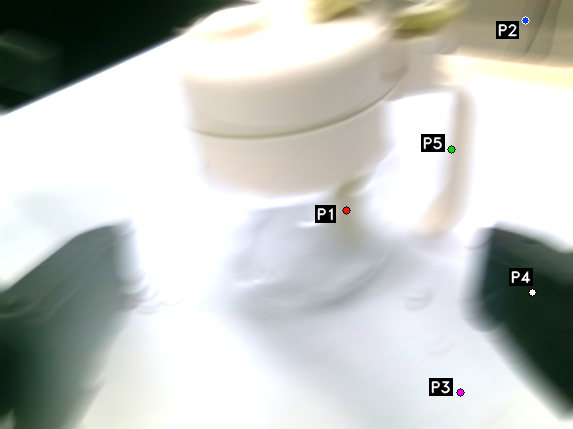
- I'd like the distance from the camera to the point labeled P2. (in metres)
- 1.206 meters
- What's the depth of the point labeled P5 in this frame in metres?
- 0.168 meters
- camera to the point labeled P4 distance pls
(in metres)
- 0.079 meters
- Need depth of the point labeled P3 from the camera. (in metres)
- 0.145 meters
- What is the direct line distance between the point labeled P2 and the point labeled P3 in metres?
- 1.405 meters
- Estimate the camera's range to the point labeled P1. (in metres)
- 0.147 meters
